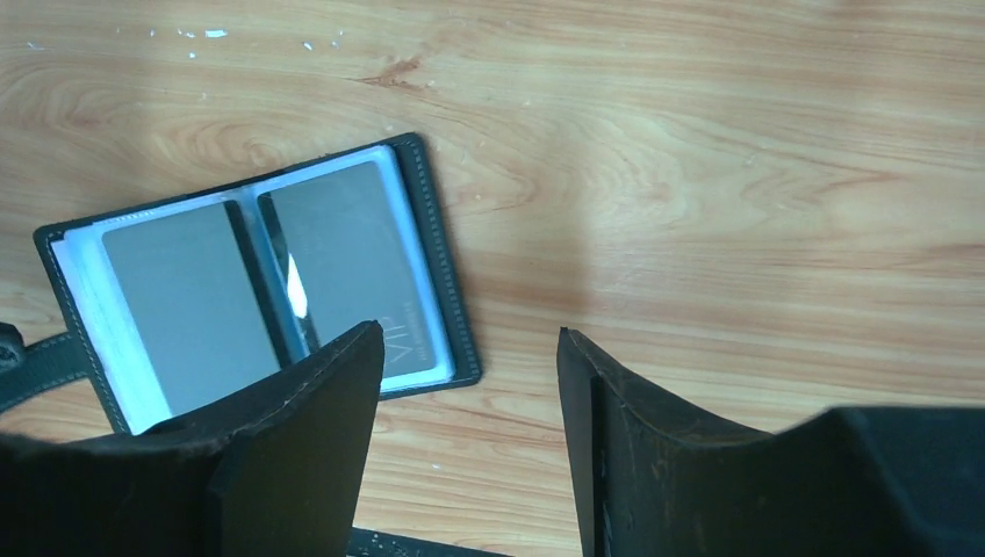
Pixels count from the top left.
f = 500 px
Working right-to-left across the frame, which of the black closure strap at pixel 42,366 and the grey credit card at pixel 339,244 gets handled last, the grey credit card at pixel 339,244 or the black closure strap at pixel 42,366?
the black closure strap

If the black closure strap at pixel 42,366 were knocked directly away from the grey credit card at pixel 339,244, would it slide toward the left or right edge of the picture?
left

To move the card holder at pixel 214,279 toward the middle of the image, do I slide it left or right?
right

